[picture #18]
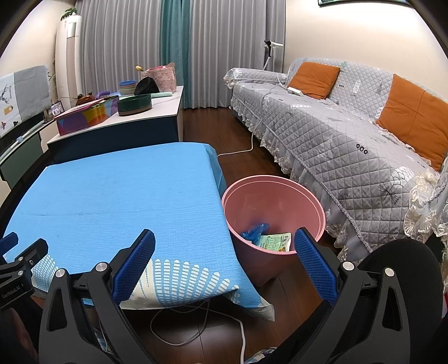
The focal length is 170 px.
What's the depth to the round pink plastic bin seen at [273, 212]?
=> ~51.6 cm
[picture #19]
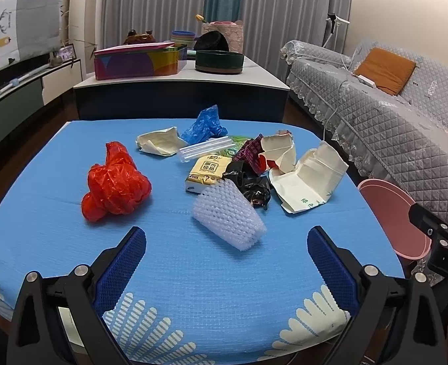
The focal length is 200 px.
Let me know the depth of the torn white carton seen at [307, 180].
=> ~33.2 cm
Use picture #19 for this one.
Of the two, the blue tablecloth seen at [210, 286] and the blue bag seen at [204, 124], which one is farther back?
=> the blue bag
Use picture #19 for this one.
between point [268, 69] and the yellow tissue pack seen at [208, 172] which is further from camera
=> point [268, 69]
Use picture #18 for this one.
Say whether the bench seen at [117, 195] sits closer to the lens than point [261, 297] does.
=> no
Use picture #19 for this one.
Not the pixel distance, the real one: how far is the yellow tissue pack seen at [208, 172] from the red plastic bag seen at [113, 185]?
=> ~13.5 cm
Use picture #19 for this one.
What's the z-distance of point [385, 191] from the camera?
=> ~42.5 cm
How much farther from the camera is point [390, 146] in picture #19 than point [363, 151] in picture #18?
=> 22.4 cm
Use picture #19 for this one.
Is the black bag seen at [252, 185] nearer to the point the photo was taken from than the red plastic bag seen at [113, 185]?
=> no
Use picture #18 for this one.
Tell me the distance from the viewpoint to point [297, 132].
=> ~72.3 cm
